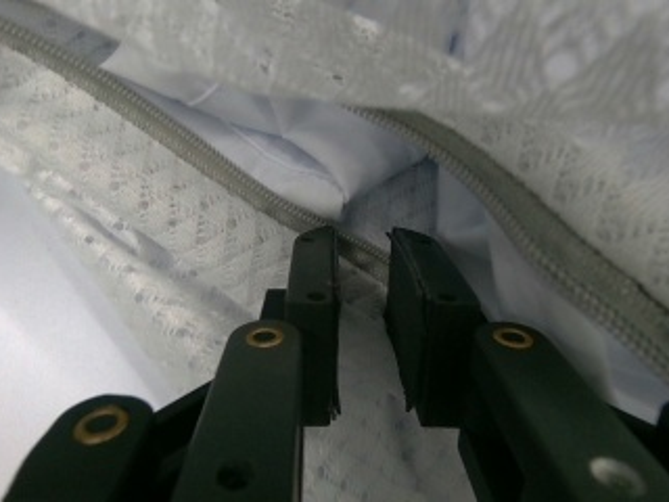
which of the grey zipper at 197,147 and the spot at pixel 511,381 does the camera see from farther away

The grey zipper at 197,147.

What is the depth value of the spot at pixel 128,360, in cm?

10.4 centimetres.

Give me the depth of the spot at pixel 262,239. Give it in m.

0.106 metres.

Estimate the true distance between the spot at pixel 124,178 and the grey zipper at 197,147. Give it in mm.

18 millimetres.

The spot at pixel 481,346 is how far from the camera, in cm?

6.8 centimetres.

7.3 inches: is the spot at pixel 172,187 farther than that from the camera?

No.

